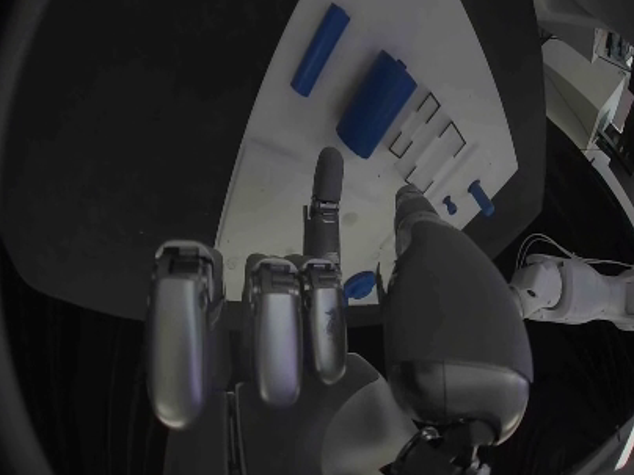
The large blue cylinder located at (386, 87) — how wide is it in reality? Use centimeters.
2.9cm

How long is the large blue cylinder located at (386, 87) at its longest point? Use centimeters.
6.0cm

